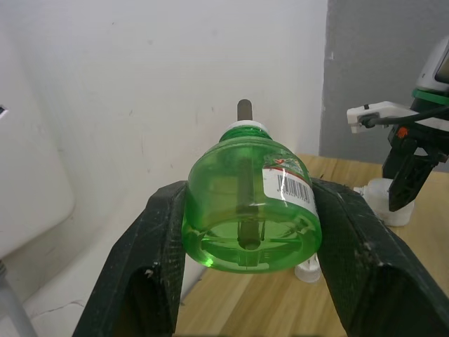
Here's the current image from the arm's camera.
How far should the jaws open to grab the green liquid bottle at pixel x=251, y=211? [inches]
1.6 inches.
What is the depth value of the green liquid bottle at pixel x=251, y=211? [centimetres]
7.1 centimetres.
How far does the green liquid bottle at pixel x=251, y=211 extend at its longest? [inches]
2.3 inches.
